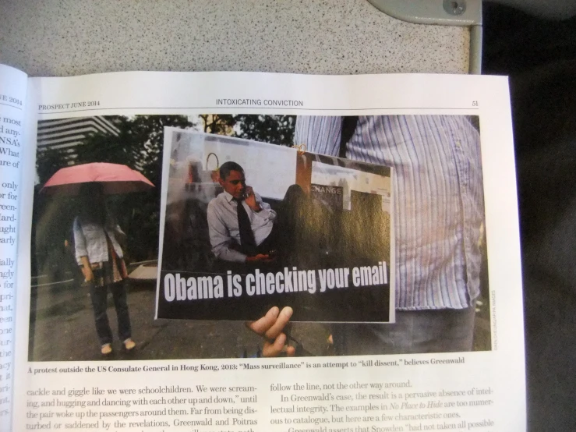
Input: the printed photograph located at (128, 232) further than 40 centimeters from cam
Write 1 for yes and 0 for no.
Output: 0
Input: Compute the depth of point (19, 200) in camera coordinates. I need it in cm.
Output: 20.2
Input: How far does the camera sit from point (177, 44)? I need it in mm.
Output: 206
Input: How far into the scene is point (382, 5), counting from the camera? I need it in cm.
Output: 20.8
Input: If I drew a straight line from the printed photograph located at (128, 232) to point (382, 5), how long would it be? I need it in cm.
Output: 14.0
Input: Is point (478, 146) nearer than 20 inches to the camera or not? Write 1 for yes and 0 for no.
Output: 1
